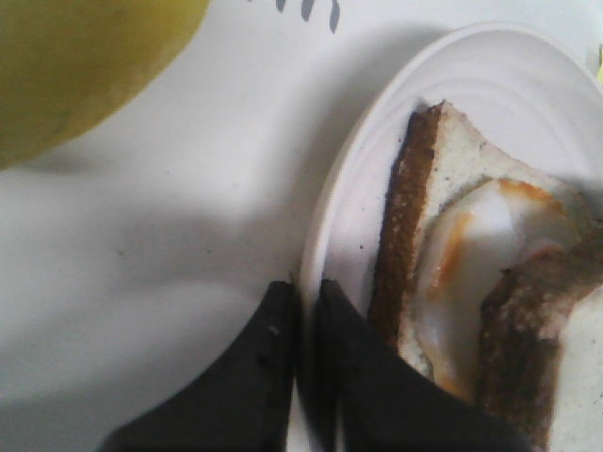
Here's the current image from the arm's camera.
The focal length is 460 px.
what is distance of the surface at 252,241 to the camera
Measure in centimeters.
13
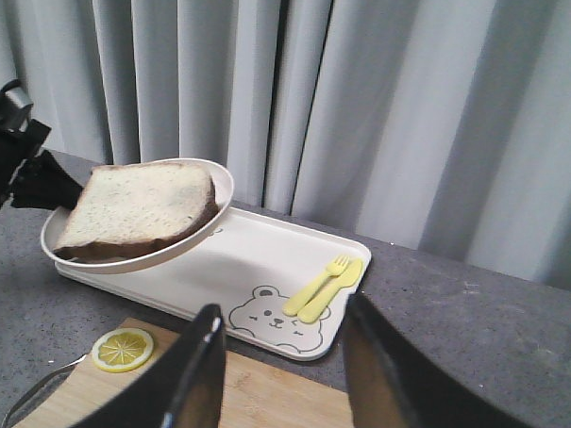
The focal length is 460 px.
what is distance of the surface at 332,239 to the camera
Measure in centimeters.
72
